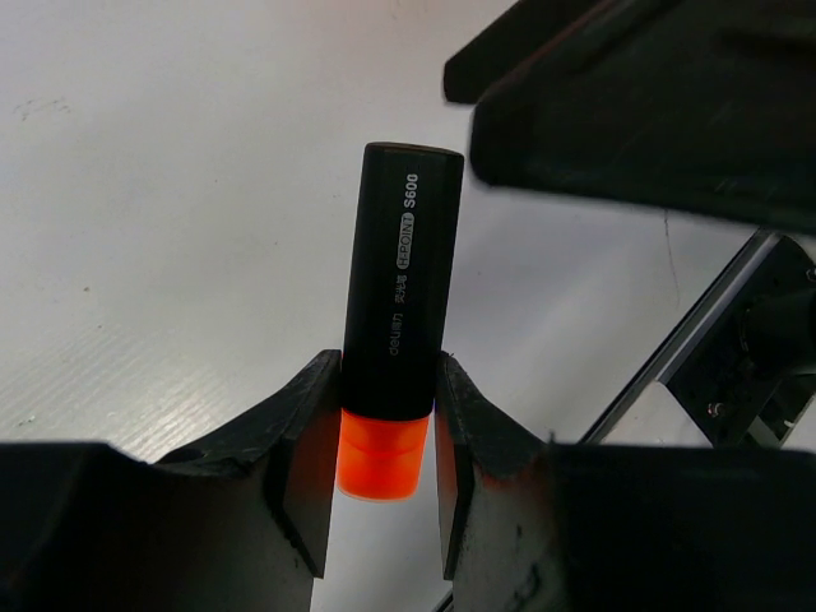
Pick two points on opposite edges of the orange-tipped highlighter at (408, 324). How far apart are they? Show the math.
True span: about 2.5 cm
Edge pixels: (347, 317), (442, 328)
Apparent span = sqrt((442 - 347)^2 + (328 - 317)^2) = 96 px
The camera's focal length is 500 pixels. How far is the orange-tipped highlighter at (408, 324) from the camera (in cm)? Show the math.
Distance = focal length * true span / apparent span = 500 * 2.5 / 96 = 13.0 cm
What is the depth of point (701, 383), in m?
0.384
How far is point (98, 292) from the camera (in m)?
0.284
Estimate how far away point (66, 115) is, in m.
0.296
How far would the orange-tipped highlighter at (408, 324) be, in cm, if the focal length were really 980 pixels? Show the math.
Distance = focal length * true span / apparent span = 980 * 2.5 / 96 = 25.5 cm
